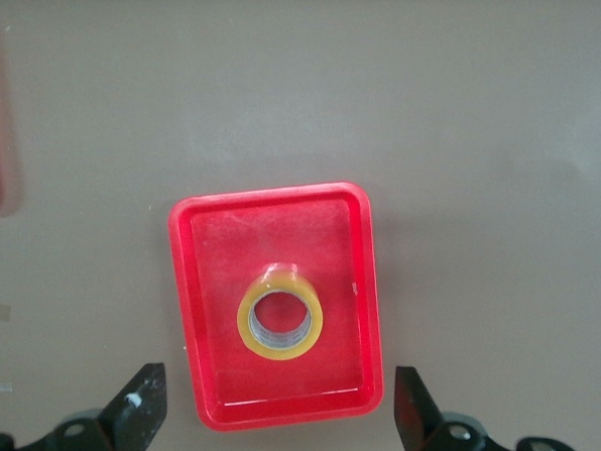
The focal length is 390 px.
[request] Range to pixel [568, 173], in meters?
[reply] I'd estimate 0.547 meters.
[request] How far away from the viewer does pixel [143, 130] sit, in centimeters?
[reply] The camera is 52.7 centimeters from pixel [143, 130].
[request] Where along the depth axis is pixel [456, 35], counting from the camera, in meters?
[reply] I'd say 0.523 meters.
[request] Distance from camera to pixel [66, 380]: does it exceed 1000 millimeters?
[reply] Nope
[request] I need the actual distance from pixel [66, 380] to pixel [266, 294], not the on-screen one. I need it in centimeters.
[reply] The distance is about 33.1 centimeters.
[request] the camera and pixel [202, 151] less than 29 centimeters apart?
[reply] Nope
